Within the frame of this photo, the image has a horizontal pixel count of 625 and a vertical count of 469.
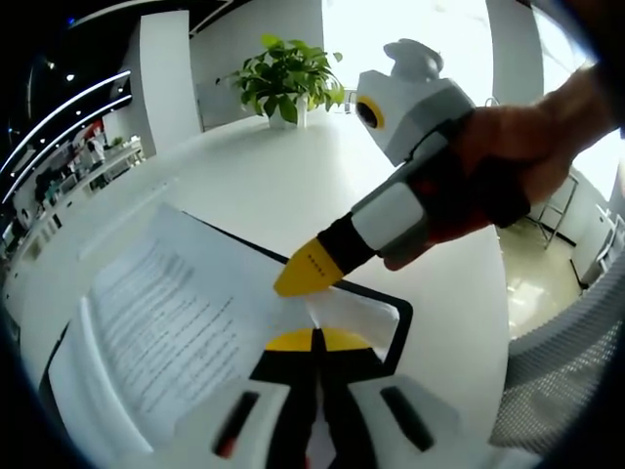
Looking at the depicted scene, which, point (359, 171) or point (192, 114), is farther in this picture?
point (192, 114)

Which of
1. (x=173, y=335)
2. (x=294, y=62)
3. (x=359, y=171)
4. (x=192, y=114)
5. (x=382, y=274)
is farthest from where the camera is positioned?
(x=192, y=114)

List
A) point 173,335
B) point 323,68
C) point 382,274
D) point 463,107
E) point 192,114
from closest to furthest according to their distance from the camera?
1. point 463,107
2. point 173,335
3. point 382,274
4. point 323,68
5. point 192,114

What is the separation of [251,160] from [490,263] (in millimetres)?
432

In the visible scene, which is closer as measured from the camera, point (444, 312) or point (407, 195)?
point (407, 195)

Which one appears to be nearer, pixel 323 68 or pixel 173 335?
pixel 173 335

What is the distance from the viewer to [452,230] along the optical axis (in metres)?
0.11

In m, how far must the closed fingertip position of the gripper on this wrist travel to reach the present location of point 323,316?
0.01

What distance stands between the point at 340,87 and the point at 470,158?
0.69m

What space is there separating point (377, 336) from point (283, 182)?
0.819ft

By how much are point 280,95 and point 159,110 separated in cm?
236.6

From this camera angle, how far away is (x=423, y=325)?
12.3 cm

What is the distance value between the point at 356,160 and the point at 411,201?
0.986 ft

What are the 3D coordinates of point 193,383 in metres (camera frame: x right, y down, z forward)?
(-0.075, 0.092, 0.085)

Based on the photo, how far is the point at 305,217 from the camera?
8.94 inches

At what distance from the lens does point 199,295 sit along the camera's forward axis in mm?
139

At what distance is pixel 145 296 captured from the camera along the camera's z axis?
133 millimetres

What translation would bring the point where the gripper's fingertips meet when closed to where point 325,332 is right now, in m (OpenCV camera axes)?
(0.002, -0.004, -0.011)

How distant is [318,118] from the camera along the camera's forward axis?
77.4 centimetres

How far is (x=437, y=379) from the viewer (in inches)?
3.55

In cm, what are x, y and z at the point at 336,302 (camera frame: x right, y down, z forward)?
(1.4, 4.6, 13.5)

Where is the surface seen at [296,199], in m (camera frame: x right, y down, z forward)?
(-0.025, -0.044, 0.257)

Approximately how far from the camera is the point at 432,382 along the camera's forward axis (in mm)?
89

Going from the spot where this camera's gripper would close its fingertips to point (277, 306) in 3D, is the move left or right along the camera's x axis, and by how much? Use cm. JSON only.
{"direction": "left", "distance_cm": 2.9}

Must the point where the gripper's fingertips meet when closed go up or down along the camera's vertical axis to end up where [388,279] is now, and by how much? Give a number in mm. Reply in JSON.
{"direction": "up", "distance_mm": 22}

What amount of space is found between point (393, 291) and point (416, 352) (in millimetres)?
52

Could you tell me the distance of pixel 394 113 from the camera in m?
0.10
